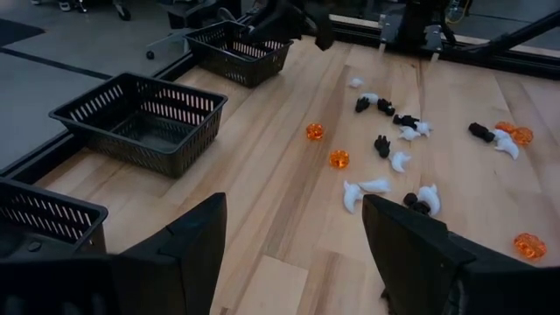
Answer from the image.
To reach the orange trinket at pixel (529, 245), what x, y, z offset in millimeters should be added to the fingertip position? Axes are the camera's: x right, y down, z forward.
[220, 60, 151]
